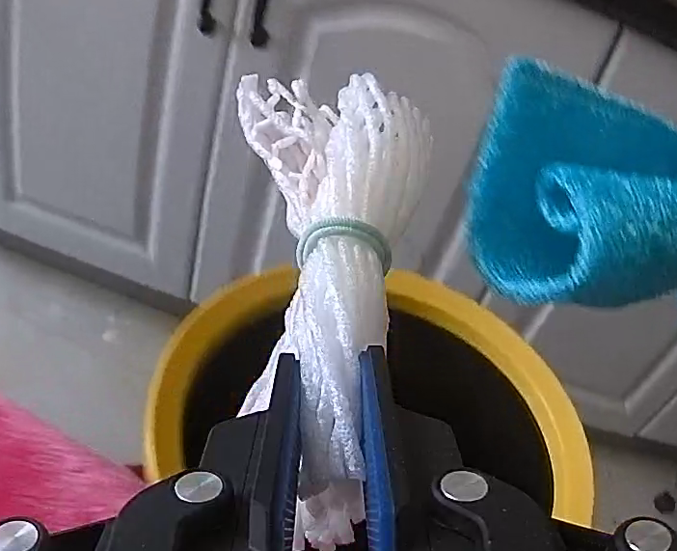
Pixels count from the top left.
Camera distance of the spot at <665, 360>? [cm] 79.7 centimetres
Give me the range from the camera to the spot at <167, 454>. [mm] 281 millimetres
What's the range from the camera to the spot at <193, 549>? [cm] 7.1 centimetres
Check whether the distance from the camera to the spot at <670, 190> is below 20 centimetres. Yes
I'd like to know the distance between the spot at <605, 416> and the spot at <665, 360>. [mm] 154 millimetres
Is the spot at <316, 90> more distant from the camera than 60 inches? No
